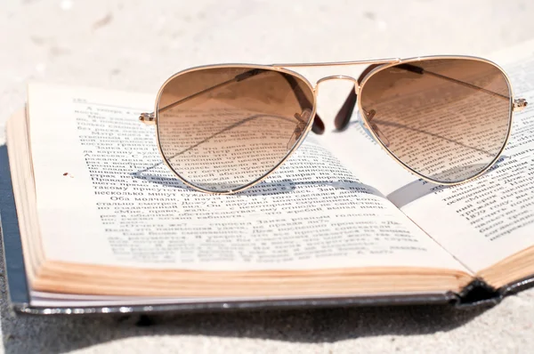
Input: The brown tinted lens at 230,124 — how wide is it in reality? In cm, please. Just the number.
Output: 5.6
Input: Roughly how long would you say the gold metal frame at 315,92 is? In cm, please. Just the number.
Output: 13.6
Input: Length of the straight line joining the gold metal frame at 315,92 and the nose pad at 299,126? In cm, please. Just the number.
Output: 1.4
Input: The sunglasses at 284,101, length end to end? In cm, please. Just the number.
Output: 13.6
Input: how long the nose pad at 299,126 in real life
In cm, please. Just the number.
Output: 1.6
